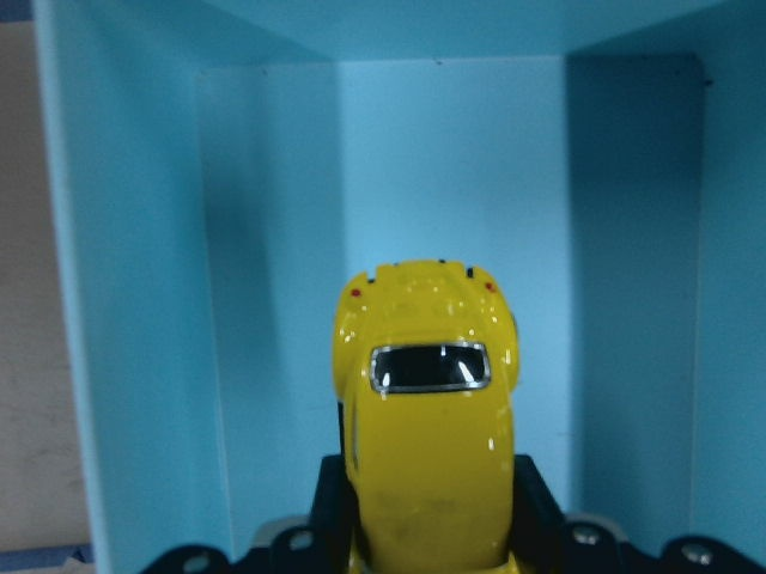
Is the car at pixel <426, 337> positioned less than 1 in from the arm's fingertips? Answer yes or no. no
